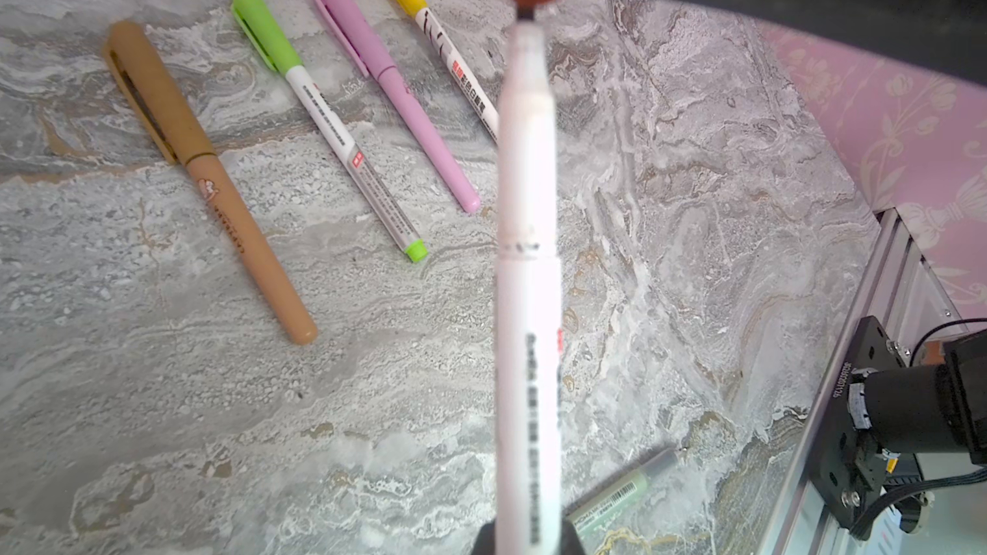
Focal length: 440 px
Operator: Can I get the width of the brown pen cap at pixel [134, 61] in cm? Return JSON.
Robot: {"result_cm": 1.8}
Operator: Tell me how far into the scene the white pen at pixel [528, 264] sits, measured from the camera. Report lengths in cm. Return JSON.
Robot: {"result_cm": 6.1}
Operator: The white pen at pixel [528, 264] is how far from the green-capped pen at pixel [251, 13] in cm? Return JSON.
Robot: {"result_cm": 22.3}
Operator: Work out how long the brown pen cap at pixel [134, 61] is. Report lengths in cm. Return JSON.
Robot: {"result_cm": 5.8}
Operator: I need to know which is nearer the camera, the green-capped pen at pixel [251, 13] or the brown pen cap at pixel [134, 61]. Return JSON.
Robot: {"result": "brown pen cap"}
